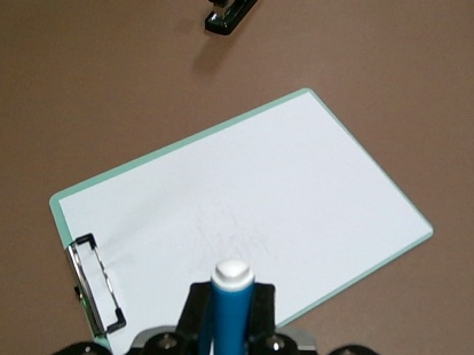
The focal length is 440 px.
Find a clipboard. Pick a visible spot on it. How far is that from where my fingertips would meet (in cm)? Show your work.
Where the fingertips would meet: at (234, 313), depth: about 16.4 cm
Clipboard: at (275, 189), depth: about 44.4 cm
Forward = object depth - fingertip depth = 44.4 - 16.4 = 28.0 cm
Right of the fingertips: about 2.2 cm
Down from the fingertips: about -2.2 cm
Distance = sqrt(forward^2 + right^2 + down^2) = sqrt(28.0^2 + 2.2^2 + (-2.2)^2) = 28.2 cm
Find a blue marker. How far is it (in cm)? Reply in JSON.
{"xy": [231, 278], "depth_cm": 14.2}
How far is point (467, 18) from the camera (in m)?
0.615
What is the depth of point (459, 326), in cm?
36.6
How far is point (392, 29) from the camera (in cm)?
60.0
